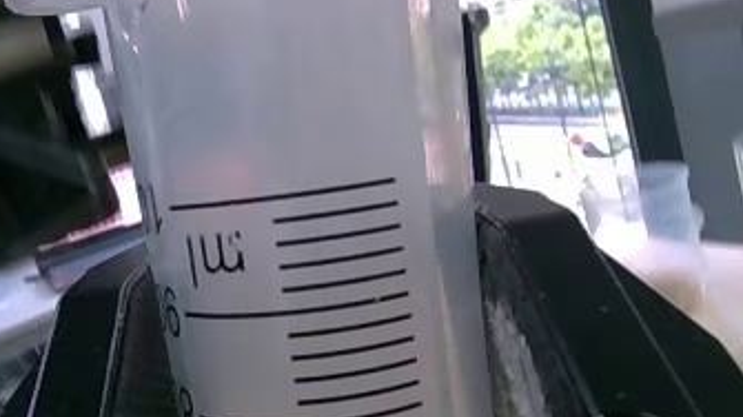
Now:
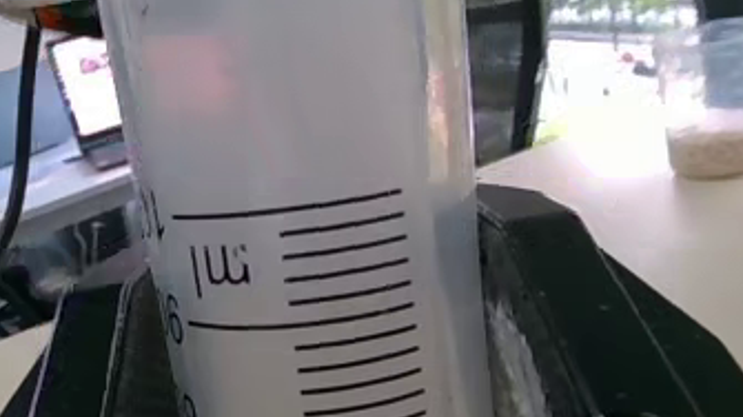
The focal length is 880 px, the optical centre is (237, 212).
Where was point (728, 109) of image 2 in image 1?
[659, 242]
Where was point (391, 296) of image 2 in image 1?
moved
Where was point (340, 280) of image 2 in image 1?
moved
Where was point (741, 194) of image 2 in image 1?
hidden
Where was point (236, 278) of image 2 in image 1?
moved
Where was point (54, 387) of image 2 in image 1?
on the gripper
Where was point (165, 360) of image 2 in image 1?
on the gripper
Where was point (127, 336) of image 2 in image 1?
on the gripper
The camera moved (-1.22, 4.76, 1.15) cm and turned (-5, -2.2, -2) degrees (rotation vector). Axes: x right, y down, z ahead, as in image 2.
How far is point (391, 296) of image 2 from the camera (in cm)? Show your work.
Same point in image 1: it moved, so can't triangulate
Depth ≈ 7.9 cm
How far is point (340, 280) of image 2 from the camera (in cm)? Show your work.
Same point in image 1: it moved, so can't triangulate
Depth ≈ 7.8 cm
